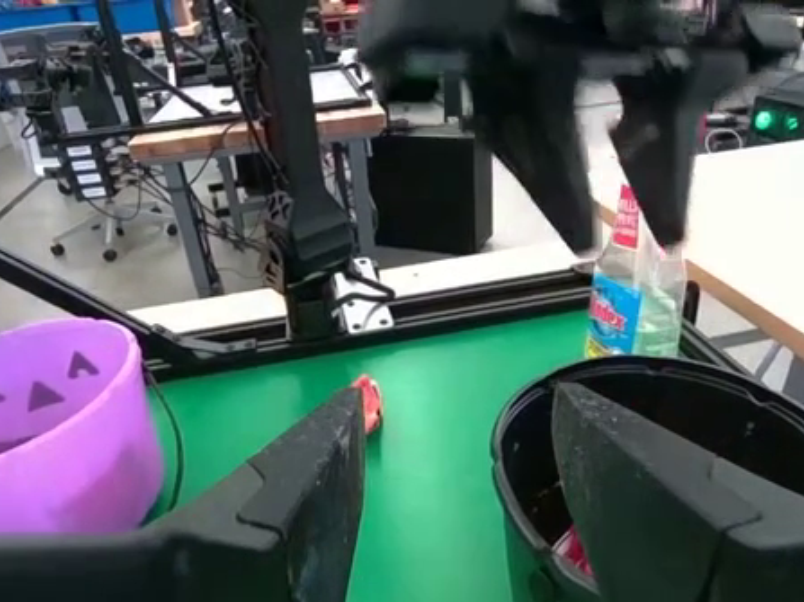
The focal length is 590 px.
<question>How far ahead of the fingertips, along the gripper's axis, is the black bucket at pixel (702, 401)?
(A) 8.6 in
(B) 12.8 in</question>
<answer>A</answer>
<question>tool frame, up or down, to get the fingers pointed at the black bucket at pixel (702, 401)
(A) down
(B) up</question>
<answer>A</answer>
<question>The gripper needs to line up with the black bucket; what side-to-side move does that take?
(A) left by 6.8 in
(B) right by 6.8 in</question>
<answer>B</answer>
